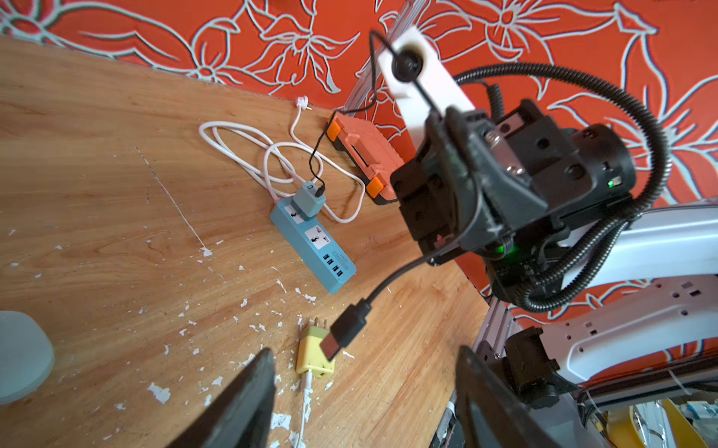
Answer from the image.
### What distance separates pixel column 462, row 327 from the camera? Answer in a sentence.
The camera is separated from pixel column 462, row 327 by 0.523 m.

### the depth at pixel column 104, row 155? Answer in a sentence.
The range from the camera to pixel column 104, row 155 is 0.310 m.

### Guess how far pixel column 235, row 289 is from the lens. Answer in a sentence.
The distance between the camera and pixel column 235, row 289 comes out to 0.306 m.

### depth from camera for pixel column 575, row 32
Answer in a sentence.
The distance between the camera and pixel column 575, row 32 comes out to 0.534 m.

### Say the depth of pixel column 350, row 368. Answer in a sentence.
The scene depth at pixel column 350, row 368 is 0.331 m.

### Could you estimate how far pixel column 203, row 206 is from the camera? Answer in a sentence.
The range from the camera to pixel column 203, row 206 is 0.347 m.

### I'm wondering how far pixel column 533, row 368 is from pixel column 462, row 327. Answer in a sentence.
The Euclidean distance from pixel column 462, row 327 to pixel column 533, row 368 measures 0.159 m.

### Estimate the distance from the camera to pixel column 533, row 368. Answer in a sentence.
In this image, the depth of pixel column 533, row 368 is roughly 0.371 m.

